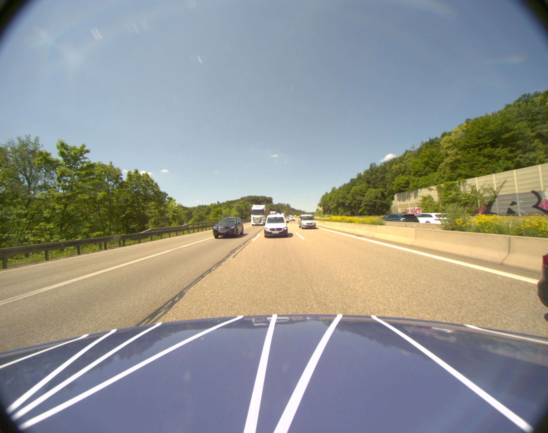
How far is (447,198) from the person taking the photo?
29.1m

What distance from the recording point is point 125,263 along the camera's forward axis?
773cm

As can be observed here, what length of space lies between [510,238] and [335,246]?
722cm

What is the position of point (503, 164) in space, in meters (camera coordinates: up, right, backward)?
(6.83, 28.73, -24.15)

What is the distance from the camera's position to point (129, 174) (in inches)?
917

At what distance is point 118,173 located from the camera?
73.7 feet

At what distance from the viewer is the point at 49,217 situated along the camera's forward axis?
1338cm

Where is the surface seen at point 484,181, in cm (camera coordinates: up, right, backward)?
(464, 2627, -2414)

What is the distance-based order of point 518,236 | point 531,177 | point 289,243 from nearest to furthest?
1. point 518,236
2. point 289,243
3. point 531,177

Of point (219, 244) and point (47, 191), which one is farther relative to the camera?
point (47, 191)

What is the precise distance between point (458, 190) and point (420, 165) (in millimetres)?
10987

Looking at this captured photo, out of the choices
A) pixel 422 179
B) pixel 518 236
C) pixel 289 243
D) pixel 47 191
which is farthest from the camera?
pixel 422 179

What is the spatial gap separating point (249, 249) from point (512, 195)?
30170mm

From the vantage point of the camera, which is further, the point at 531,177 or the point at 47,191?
the point at 531,177

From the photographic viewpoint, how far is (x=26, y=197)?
13.9 meters

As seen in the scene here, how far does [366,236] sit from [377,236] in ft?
4.47

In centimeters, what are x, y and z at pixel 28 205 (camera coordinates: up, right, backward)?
(100, -1892, -1476)

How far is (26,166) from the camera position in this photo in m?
14.4

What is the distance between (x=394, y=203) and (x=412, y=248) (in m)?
46.7

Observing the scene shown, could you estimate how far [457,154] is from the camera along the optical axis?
29176 millimetres

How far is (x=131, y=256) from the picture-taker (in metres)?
9.23

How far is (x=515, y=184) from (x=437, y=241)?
80.1 ft

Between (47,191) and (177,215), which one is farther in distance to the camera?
(177,215)
